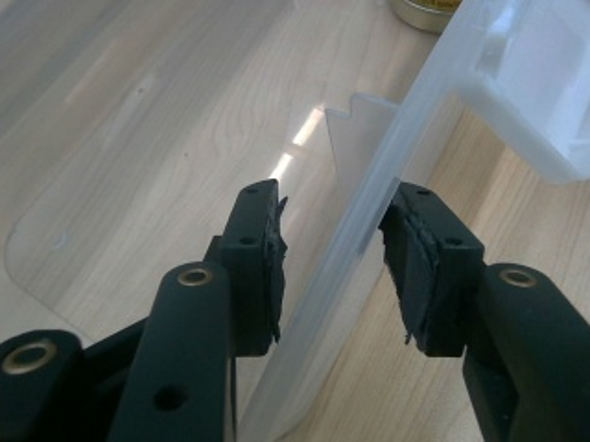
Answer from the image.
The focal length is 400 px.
From the look of it, the spot at (354,93) is twenty-one centimetres from the camera.
Going straight from the spot at (54,81) to the spot at (93,197) covers ten centimetres.
Measured from the camera, the spot at (513,199) is seventeen centimetres away.
The offset in depth of the spot at (271,85) relative to the spot at (126,350) is fifteen centimetres.
The camera depth at the spot at (93,197) is twenty-one centimetres.
The spot at (54,81) sits twenty-five centimetres from the camera.
In this image, the depth of the spot at (319,146) is roughly twenty centimetres.
